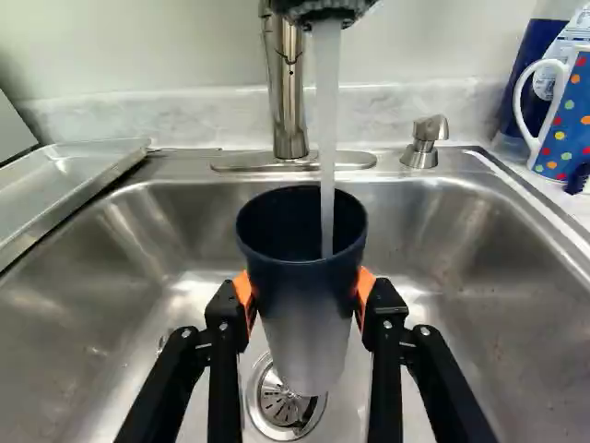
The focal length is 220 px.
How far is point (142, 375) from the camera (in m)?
0.32
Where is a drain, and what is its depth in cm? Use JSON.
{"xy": [286, 415], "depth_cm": 29.1}
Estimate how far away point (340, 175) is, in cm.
32.2
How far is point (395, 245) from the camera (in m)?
0.37
